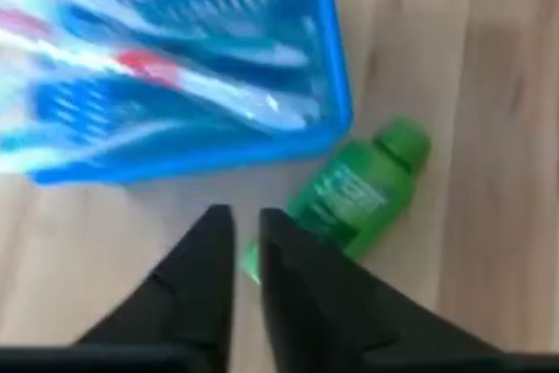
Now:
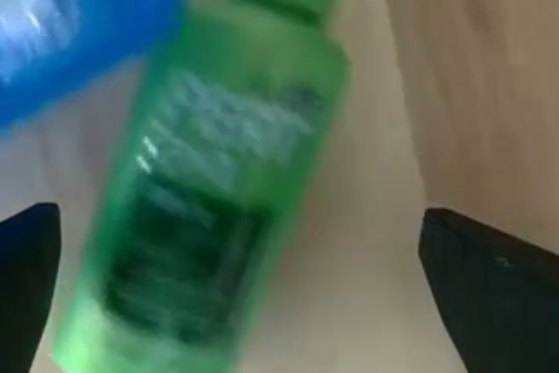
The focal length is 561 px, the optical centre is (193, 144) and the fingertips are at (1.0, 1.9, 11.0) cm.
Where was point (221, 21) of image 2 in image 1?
[366, 151]
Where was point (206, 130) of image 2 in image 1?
[343, 188]
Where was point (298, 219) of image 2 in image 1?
[373, 241]
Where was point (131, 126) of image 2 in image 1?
[317, 175]
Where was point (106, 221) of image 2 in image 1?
[293, 208]
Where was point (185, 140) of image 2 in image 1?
[334, 189]
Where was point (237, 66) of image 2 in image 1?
[366, 170]
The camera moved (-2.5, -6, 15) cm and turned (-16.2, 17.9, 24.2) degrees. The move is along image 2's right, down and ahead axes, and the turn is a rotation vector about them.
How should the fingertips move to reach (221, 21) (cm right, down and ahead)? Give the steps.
Same point in image 1: (366, 151)
Lens distortion: small
With the camera's turn undone = (366, 151) rotated by (16.2, -17.9, -24.2) degrees = (147, -41)
Disparity in x = 147 - 221 = -74 px
Pixels from centre = 147 - 193 = -46 px
Depth = (focal length * move right - pixels from centre * move ahead) / disparity = (561 * (-2.5) - (-46) * 15) / (-74) = (-1402.5 - (-690)) / (-74) = -712.5 / (-74) = 9.6 cm
Right of the camera = (x - centre x) * depth / focal length = (221 - 193) * 9.6 / 561 = 0.5 cm
Down from the camera = (y - centre y) * depth / focal length = (21 - 144) * 9.6 / 561 = -2.1 cm
Offset = (right, down, depth) - fingertips = (0.5, -2.1, 9.6) - (1.0, 1.9, 11.0) = (-0.5, -4.0, -1.4) cm
If I closed now, would that point be between the fingertips? no
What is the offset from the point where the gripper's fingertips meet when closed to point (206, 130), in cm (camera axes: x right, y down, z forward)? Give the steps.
Same point in image 1: (343, 188)
Lens distortion: small
With the camera's turn undone = (343, 188) rotated by (16.2, -17.9, -24.2) degrees = (141, 3)
Disparity in y = 3 - 130 = -127 px
Pixels from centre = 3 - 144 = -141 px
Depth = (focal length * move down - pixels from centre * move ahead) / disparity = (561 * (-6) - (-141) * 15) / (-127) = (-3366 - (-2115)) / (-127) = -1251 / (-127) = 9.9 cm
Right of the camera = (x - centre x) * depth / focal length = (206 - 193) * 9.9 / 561 = 0.2 cm
Down from the camera = (y - centre y) * depth / focal length = (130 - 144) * 9.9 / 561 = -0.2 cm
Offset = (right, down, depth) - fingertips = (0.2, -0.2, 9.9) - (1.0, 1.9, 11.0) = (-0.8, -2.1, -1.1) cm
If I closed now, would that point be between the fingertips? no
